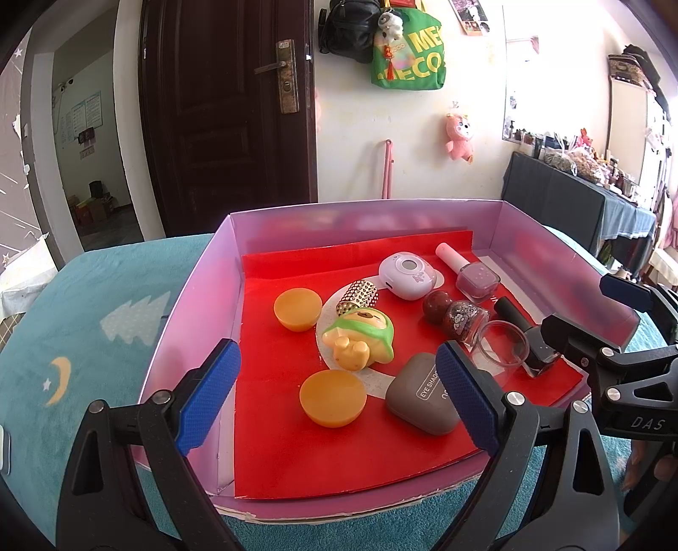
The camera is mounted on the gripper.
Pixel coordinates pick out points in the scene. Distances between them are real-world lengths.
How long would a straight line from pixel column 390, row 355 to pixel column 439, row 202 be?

173 mm

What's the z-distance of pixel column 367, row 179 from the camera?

1184 mm

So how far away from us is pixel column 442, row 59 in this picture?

739 mm

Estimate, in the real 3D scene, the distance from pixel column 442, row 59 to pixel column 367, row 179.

684 mm

